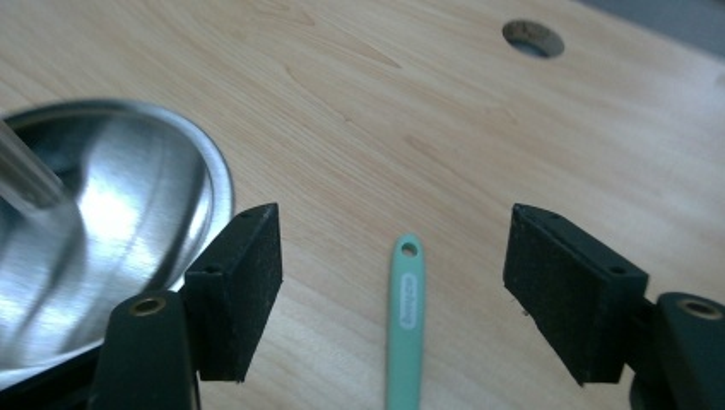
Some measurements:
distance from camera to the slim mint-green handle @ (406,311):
0.155 m
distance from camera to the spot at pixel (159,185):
0.177 m
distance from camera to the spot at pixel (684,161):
0.232 m
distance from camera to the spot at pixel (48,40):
0.227 m
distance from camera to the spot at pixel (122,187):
0.174 m
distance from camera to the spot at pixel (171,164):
0.183 m
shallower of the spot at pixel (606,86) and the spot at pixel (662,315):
the spot at pixel (662,315)
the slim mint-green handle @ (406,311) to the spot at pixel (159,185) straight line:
0.129 m
